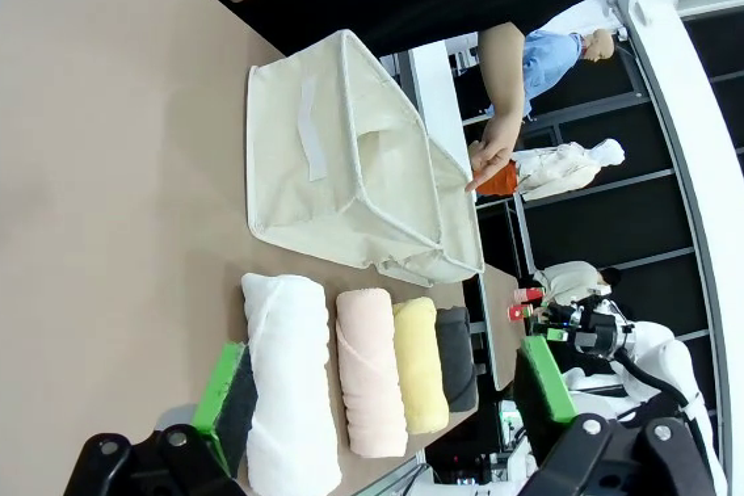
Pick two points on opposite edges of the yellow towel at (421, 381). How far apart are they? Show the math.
True size ~ 20.6 cm
Endpoints: (411, 300), (428, 432)
Apparent size = sqrt((428 - 411)**2 + (432 - 300)**2) = 133 px
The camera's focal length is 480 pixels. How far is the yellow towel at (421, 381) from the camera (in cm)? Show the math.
Distance = focal length * true size / apparent size = 480 * 20.6 / 133 = 74.3 cm
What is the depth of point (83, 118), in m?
0.31
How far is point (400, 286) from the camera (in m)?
0.84
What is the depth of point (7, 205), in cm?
24.2
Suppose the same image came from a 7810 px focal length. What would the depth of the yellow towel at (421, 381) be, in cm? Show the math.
Distance = focal length * true size / apparent size = 7810 * 20.6 / 133 = 1209.7 cm
